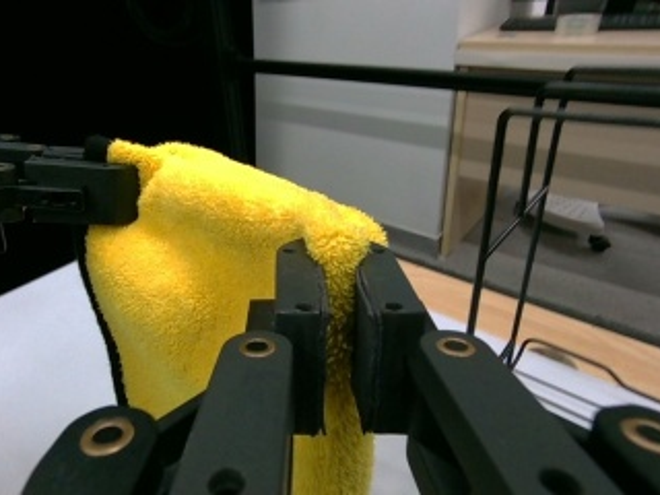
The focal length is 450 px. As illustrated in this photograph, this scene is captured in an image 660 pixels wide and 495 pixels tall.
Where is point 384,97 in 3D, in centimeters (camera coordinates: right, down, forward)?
(17.4, -48.8, 148.1)

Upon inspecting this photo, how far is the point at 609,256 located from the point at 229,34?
154.2 centimetres

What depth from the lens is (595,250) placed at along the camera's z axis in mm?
1709

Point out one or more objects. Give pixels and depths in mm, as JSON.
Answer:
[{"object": "towel", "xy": [209, 271], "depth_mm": 142}]

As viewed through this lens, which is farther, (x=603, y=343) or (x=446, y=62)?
(x=446, y=62)

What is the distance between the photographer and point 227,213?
0.129 m

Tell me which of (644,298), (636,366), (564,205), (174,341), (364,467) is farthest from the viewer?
(564,205)

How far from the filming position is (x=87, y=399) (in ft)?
1.281

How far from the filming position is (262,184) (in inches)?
5.14

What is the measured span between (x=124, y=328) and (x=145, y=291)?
1.8 cm

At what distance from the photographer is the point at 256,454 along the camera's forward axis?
45mm

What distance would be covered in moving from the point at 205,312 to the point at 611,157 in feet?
4.628

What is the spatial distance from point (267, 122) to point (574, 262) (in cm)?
124.5

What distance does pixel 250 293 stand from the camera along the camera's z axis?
12.7 centimetres

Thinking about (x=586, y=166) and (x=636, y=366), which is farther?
(x=586, y=166)

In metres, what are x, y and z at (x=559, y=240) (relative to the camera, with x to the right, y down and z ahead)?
(0.869, -0.028, 1.780)

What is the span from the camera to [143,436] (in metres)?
0.050

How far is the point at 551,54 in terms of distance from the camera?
3.915 feet
